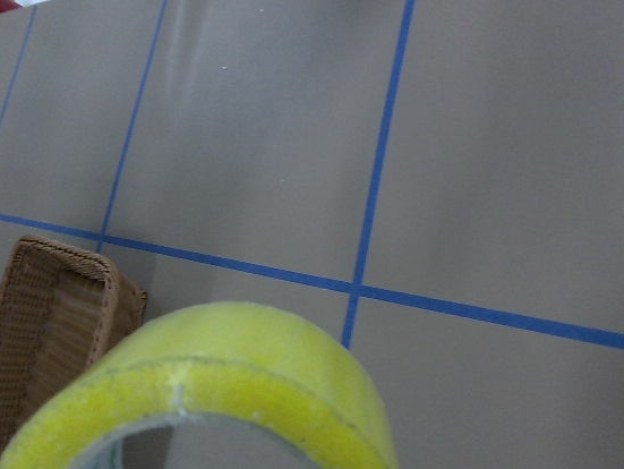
Q: Measure how far the point at (449, 281) and the point at (186, 120) are from each other. Use inches. A rough figure will do.
A: 15 inches.
Q: Is it the point at (186, 120) or the point at (428, 53) that's farther from the camera?
A: The point at (186, 120).
Q: Where along the depth axis is the point at (206, 27), counting from the camera (inches)? A rough figure will do.
A: 26 inches.
Q: The point at (449, 281) and the point at (177, 231): which one is nearer to the camera?
A: The point at (449, 281).
Q: From where the camera sits, does the point at (138, 186) lie nearer than the point at (492, 297)?
A: No.
